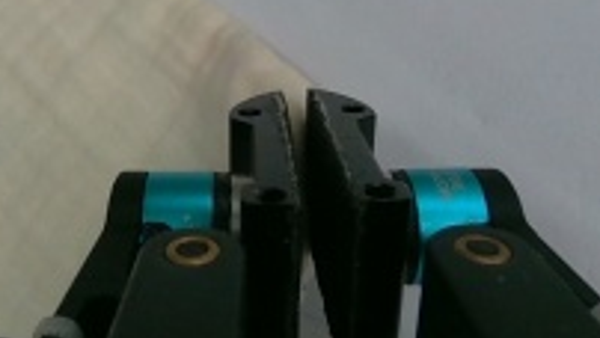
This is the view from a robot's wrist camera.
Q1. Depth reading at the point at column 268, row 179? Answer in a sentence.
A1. Along the camera's viewing axis, the point at column 268, row 179 is 3.2 inches out.

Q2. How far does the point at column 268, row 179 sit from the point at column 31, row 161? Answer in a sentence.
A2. Measured in 3D, the distance from the point at column 31, row 161 to the point at column 268, row 179 is 2.5 inches.

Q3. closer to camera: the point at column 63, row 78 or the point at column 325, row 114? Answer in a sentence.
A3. Of the point at column 63, row 78 and the point at column 325, row 114, nearest the camera position is the point at column 325, row 114.

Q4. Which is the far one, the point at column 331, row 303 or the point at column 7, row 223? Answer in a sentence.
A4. Of the point at column 331, row 303 and the point at column 7, row 223, the one farther from the camera is the point at column 7, row 223.

